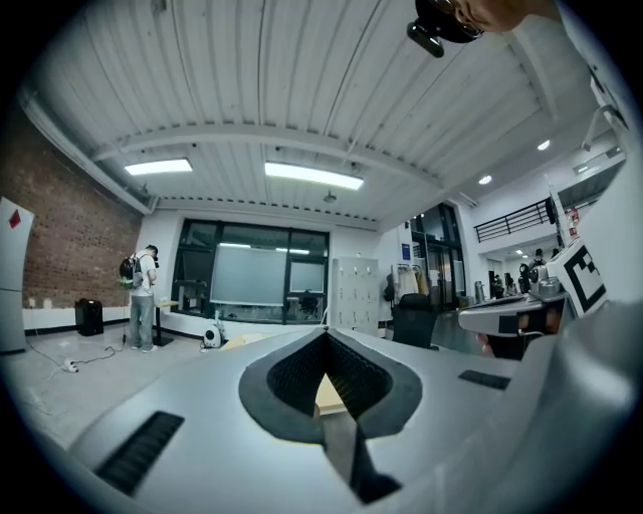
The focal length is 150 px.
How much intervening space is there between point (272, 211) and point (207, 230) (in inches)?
64.24

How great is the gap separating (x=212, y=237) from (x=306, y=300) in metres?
2.572

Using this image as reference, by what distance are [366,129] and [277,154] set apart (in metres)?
1.122

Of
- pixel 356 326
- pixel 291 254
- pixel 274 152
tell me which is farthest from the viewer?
pixel 291 254

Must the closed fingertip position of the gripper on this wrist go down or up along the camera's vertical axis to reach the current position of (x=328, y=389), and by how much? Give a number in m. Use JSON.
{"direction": "down", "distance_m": 0.557}

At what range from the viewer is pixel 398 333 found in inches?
58.14

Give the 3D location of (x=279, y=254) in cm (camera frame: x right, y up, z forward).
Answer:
(-96.6, 2.3, 327.0)

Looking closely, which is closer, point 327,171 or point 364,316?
point 327,171

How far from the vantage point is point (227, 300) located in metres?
2.800

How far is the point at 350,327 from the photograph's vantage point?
101.49 inches

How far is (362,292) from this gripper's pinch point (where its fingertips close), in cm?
284.3

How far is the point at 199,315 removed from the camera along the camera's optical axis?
2.557 metres

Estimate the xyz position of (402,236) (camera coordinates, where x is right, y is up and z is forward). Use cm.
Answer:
(216.6, 52.6, 387.4)

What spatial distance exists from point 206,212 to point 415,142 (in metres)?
3.810

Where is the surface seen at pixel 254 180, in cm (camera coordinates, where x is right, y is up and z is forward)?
(-112.6, 123.7, 220.8)

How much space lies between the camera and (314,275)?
3.402 metres

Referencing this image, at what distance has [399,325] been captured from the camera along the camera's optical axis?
1.510m

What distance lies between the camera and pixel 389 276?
131.07 inches

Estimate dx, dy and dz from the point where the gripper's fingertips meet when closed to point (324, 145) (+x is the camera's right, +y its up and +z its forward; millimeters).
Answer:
(-3, 1219, 1278)

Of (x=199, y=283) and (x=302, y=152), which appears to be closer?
(x=302, y=152)

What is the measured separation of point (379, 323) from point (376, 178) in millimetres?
2956

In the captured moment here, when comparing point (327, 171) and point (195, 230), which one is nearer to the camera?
point (327, 171)

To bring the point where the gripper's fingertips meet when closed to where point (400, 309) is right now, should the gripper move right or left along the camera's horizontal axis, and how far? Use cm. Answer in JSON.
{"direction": "right", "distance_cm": 87.5}

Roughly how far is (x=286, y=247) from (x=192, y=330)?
8.762 ft

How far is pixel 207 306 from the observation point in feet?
8.634

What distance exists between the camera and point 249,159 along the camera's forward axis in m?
1.756

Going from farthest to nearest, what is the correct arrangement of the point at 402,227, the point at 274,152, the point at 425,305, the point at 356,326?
the point at 402,227 → the point at 356,326 → the point at 274,152 → the point at 425,305
